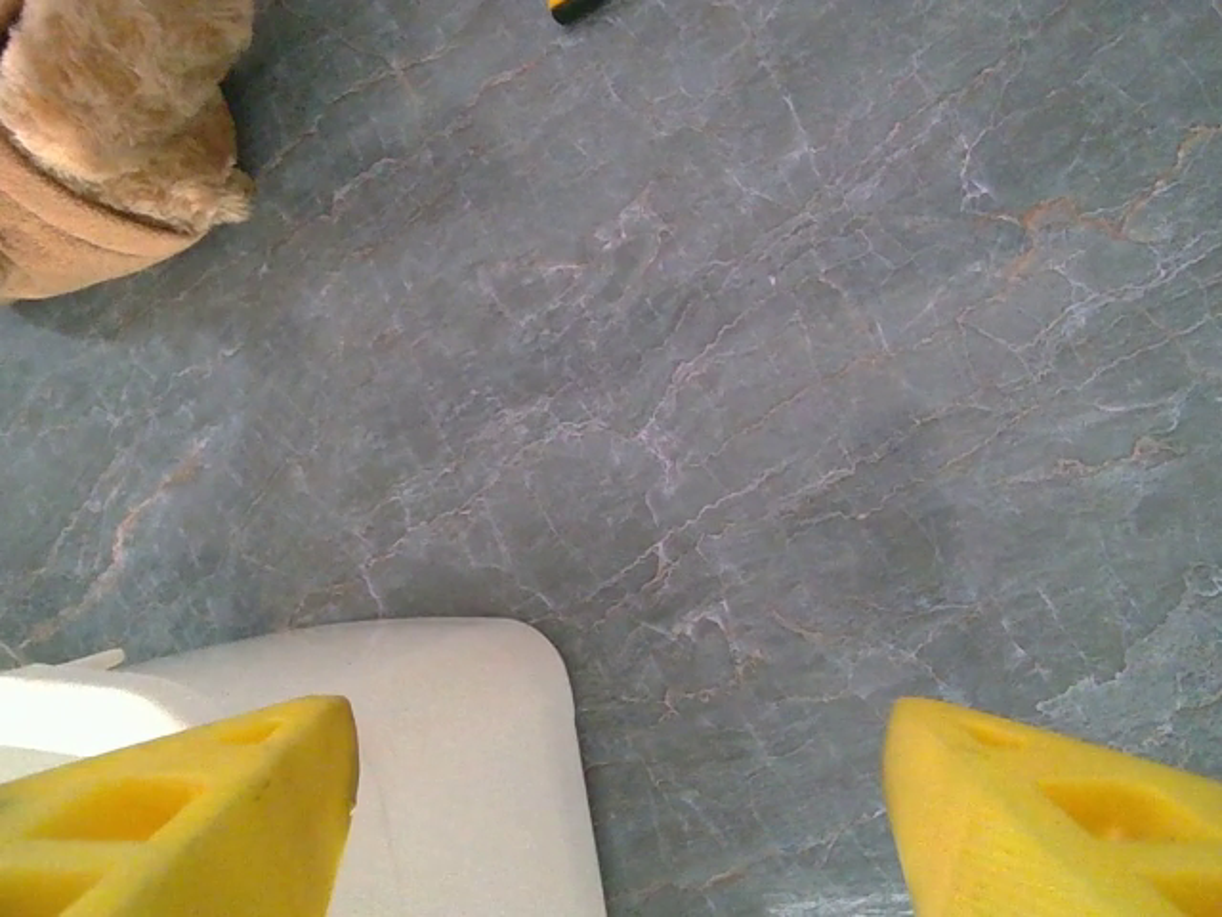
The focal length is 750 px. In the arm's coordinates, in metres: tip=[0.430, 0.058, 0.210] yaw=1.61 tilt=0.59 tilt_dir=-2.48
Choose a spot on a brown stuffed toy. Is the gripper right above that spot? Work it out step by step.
Brown stuffed toy: at (121, 172)
Going straight down, the gripper lands at: (809, 557)
Offset right in the image ~ -0.257 m
Offset up in the image ~ 0.149 m
Image right, in the arm's axes = (cos(yaw), sin(yaw)) = (cos(1.61), sin(1.61)) = (-0.039, 0.999)
Image up, in the arm's axes = (-sin(yaw), cos(yaw)) = (-0.999, -0.039)
Move = offset right * image right + offset up * image up = -0.257 * (-0.039, 0.999) + 0.149 * (-0.999, -0.039) = (-0.139, -0.263) m
Goal = tip + move = (0.430, 0.058) + (-0.139, -0.263) = (0.291, -0.205) m
Length of the move = sqrt((-0.139)**2 + (-0.263)**2) = 0.297 m
Lined up (within 0.02 m)? 0.297 >= 0.02, so no
